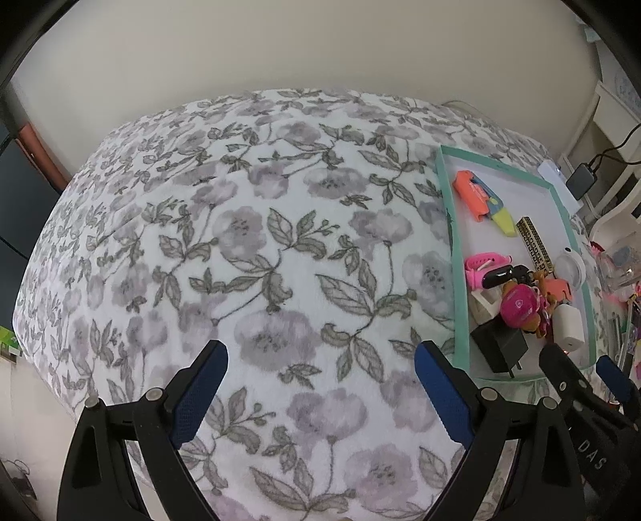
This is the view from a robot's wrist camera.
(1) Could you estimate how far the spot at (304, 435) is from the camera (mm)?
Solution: About 180 millimetres
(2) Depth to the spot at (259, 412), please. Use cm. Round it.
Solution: About 19 centimetres
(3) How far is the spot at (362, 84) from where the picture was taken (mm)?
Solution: About 403 millimetres
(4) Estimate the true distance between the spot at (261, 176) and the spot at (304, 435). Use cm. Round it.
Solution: About 30 centimetres
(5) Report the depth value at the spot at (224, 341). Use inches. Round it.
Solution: About 9 inches
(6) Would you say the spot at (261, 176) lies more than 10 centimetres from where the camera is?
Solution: Yep
